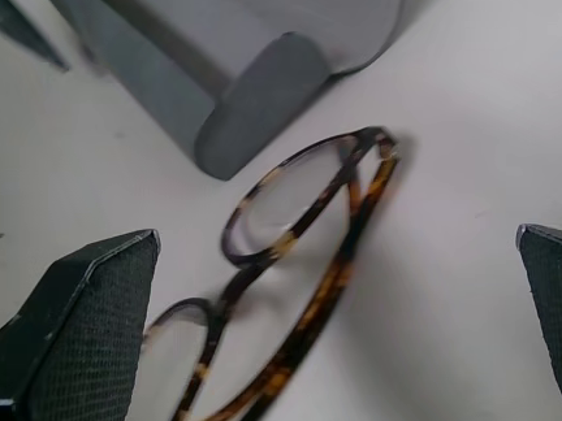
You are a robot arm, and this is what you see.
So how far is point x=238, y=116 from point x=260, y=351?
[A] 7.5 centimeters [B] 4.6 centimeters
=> [A] 7.5 centimeters
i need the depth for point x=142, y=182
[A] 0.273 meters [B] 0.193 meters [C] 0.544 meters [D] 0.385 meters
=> [B] 0.193 meters
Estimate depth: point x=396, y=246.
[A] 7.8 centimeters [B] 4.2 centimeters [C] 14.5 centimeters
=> [C] 14.5 centimeters
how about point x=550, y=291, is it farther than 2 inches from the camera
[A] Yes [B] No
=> [A] Yes
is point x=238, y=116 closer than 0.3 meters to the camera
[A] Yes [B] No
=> [A] Yes
